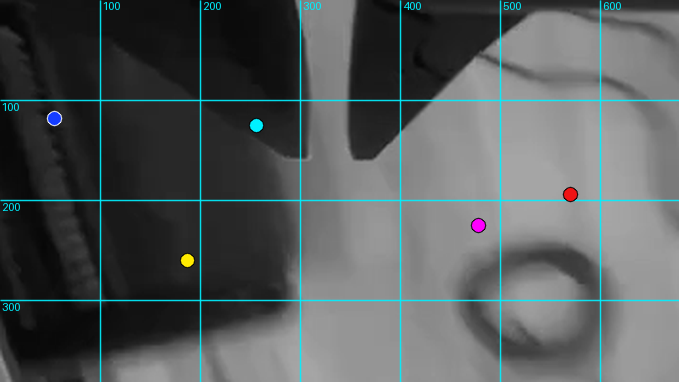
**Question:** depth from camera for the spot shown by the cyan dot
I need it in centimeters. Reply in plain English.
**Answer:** I'd say 9.2 centimetres.

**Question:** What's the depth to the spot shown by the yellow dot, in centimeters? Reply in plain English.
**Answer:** It's roughly 25.8 centimetres from the lens.

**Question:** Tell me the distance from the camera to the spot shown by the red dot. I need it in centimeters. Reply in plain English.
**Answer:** Looks like 21.8 centimetres.

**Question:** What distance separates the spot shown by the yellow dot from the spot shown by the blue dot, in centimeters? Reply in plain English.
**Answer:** 8.2 centimetres

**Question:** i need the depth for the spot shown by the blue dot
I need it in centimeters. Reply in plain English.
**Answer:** About 26.9 centimetres from the camera.

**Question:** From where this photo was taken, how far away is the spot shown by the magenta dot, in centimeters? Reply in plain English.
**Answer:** Estimated at 22.7 centimetres.

